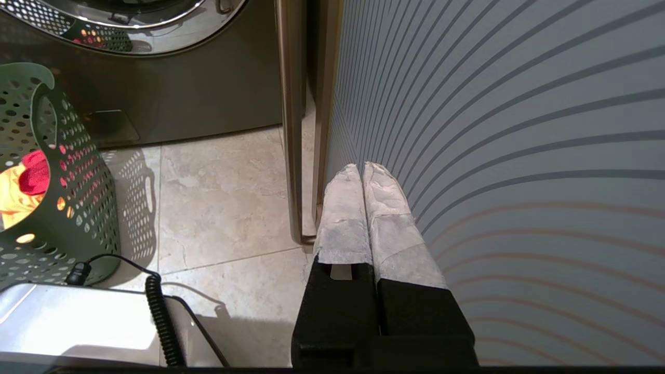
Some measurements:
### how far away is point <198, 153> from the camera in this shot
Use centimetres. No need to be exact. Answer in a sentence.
From the lens, point <198, 153> is about 92 centimetres away.

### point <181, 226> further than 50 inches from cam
No

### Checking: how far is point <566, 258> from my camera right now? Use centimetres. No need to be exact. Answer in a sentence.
Seen from the camera, point <566, 258> lies at a depth of 17 centimetres.

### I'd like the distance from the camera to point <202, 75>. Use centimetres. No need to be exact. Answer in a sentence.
In camera coordinates, point <202, 75> has a depth of 77 centimetres.

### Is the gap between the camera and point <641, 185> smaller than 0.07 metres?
No

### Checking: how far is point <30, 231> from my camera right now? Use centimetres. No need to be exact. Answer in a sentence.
The depth of point <30, 231> is 49 centimetres.

